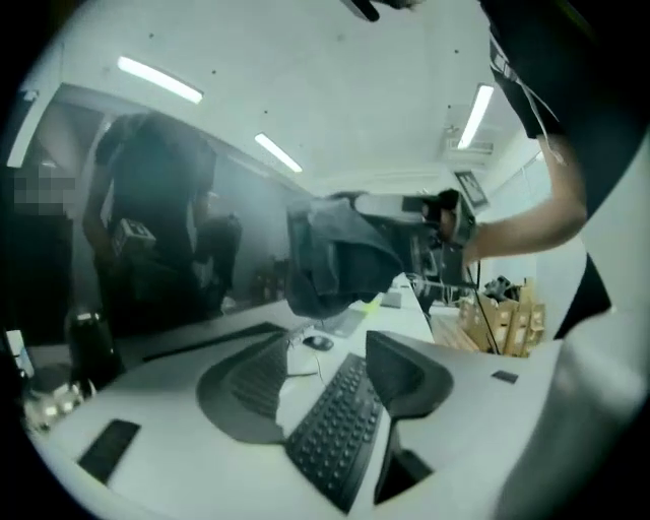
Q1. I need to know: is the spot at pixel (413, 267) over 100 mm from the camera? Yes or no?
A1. Yes

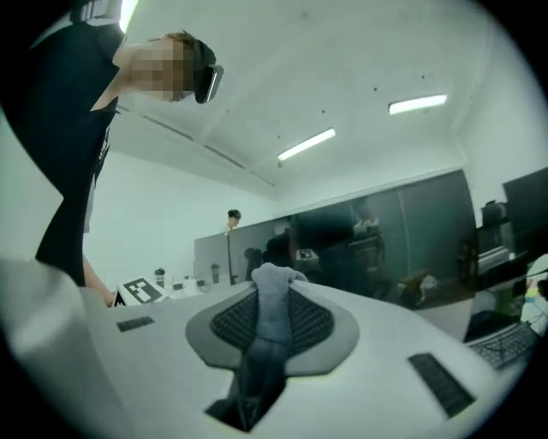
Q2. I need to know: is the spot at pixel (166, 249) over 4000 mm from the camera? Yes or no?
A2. No

